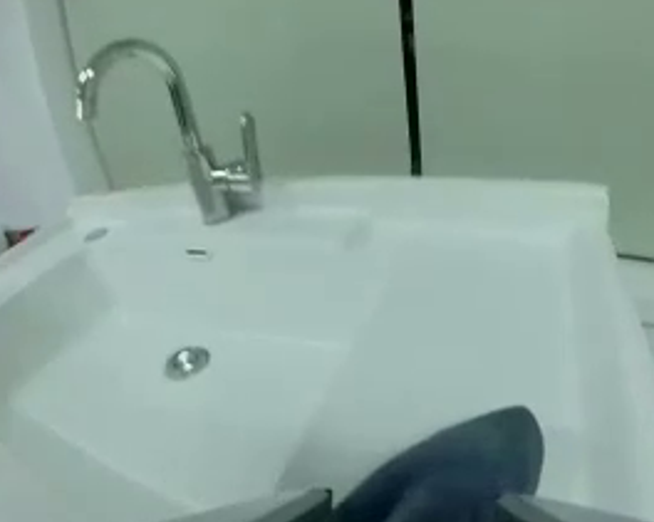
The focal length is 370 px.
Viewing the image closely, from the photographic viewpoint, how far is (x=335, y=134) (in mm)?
1223

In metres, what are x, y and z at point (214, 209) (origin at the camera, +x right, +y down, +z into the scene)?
(-0.156, -0.073, 0.526)

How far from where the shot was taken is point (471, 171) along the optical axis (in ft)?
3.43

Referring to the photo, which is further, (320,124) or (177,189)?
(320,124)

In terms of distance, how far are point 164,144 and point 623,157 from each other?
1734 mm

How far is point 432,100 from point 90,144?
5.738 ft

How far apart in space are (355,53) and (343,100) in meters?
0.15

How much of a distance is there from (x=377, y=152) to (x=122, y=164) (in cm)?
140.5

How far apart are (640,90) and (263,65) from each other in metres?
1.12

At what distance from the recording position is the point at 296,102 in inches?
48.85

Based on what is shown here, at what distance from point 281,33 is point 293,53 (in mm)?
77

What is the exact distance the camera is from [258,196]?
1.757ft

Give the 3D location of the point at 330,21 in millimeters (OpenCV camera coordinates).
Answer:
(-14, -714, 1049)

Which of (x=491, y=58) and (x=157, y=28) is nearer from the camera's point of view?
(x=491, y=58)

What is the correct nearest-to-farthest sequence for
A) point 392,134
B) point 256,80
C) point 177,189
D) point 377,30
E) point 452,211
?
point 452,211 < point 177,189 < point 377,30 < point 392,134 < point 256,80

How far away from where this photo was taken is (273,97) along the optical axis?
1273 millimetres

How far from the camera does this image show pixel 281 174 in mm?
1416

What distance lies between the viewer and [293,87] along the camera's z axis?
1218 millimetres

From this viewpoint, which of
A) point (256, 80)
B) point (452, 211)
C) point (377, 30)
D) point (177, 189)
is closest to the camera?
point (452, 211)

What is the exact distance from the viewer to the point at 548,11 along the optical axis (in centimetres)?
74.4

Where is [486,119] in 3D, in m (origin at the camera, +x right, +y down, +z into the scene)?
(0.426, -0.405, 0.955)

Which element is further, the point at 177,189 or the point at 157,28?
the point at 157,28

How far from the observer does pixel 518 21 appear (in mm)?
794
